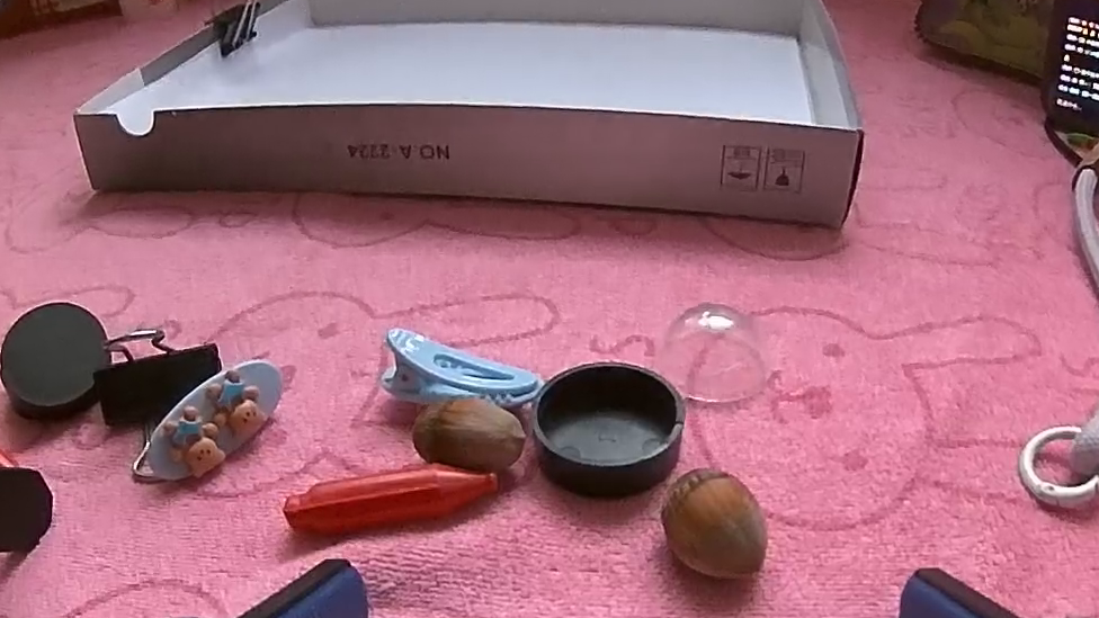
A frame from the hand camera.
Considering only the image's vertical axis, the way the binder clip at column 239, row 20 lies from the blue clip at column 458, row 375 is up.
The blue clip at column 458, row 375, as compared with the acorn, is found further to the left in the image.
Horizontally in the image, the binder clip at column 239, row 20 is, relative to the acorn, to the left.
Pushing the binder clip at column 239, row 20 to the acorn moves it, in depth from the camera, closer
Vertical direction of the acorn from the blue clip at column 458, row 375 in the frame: down
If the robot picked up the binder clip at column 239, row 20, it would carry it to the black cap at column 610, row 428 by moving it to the right in the frame.
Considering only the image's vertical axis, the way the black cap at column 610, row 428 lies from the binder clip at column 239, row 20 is down.
